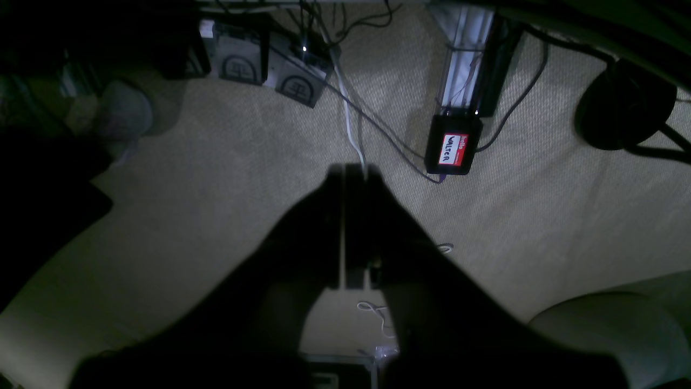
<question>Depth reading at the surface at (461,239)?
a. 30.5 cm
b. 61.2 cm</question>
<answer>a</answer>
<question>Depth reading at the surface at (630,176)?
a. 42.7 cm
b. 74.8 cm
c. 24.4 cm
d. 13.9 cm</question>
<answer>c</answer>
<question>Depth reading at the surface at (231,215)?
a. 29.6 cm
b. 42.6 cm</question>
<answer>a</answer>
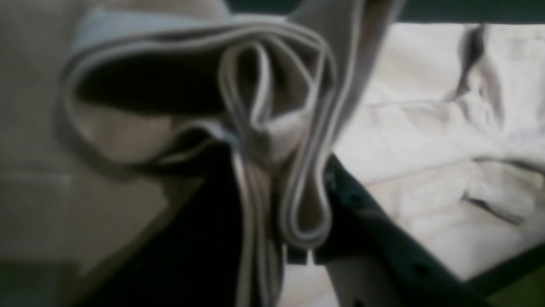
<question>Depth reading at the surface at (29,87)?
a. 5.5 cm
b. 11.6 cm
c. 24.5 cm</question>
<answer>b</answer>
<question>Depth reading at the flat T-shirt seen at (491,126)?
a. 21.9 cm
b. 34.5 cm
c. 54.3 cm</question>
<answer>a</answer>
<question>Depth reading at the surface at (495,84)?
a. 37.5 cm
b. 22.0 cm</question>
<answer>b</answer>
